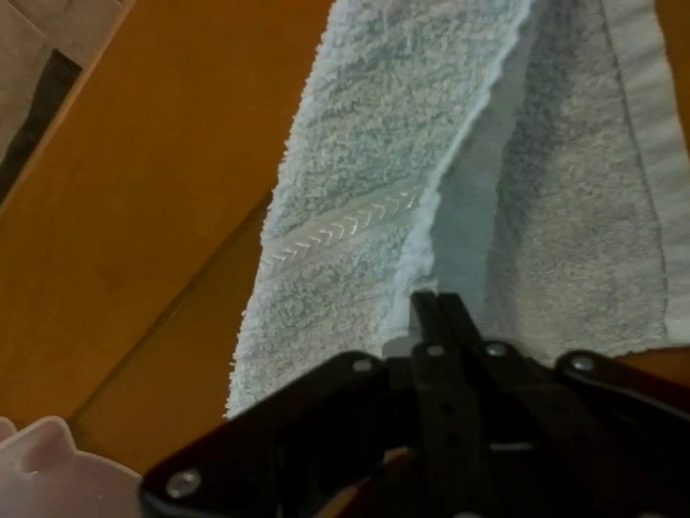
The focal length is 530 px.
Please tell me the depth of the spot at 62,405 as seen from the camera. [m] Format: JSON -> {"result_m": 0.281}
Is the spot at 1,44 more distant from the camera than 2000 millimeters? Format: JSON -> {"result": false}
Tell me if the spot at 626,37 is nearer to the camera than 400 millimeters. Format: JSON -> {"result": true}
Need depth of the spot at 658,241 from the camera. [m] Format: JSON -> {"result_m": 0.198}
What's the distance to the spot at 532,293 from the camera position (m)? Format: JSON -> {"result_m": 0.211}
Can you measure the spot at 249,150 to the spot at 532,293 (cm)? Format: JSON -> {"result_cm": 12.6}
